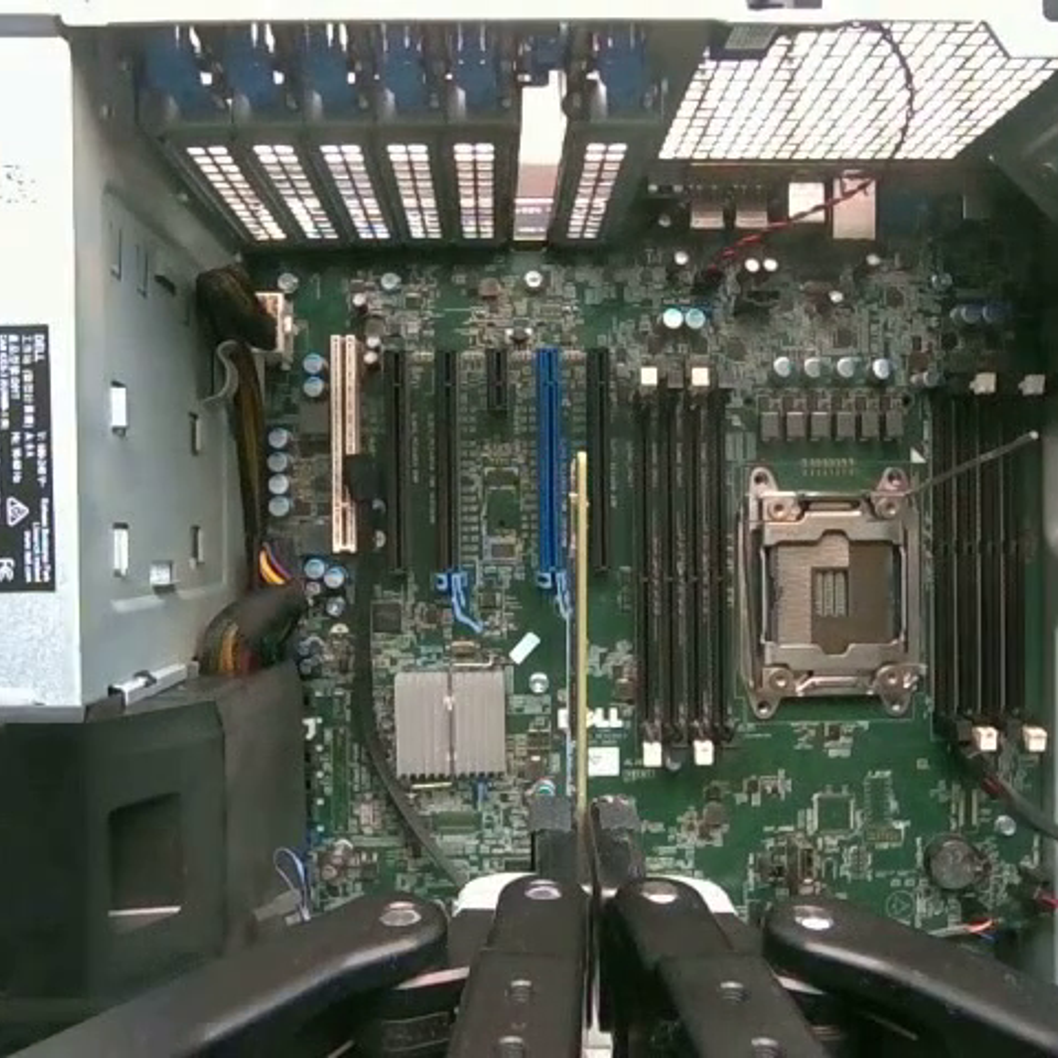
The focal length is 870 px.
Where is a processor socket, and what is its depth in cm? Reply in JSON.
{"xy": [827, 596], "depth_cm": 35.6}
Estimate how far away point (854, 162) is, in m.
0.321
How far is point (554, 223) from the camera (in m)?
0.328
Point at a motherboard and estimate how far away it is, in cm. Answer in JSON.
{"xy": [695, 512], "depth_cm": 35.3}
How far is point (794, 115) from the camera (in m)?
0.287
